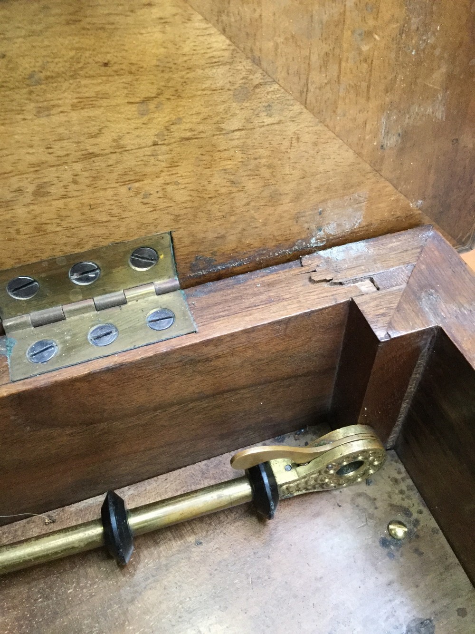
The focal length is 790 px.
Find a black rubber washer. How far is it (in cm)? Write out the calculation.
Location: (117, 528)
Endpoints: (109, 491), (123, 565)
Apparent span = √((123 - 109)² + (565 - 491)²) = 75 px
Actual span ≈ 2.2 cm
Depth = focal length × actual span / apparent span = 790 × 2.2 / 75 = 23.2 cm
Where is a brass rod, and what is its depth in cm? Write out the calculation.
Location: (190, 505)
Endpoints: (129, 524), (249, 488)
Apparent span = √((249 - 129)² + (524 - 488)²) = 125 px
Actual span ≈ 3.8 cm
Depth = focal length × actual span / apparent span = 790 × 3.8 / 125 = 24.0 cm
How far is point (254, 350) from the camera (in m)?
0.232
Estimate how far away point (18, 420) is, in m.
0.218
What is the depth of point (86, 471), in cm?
24.6
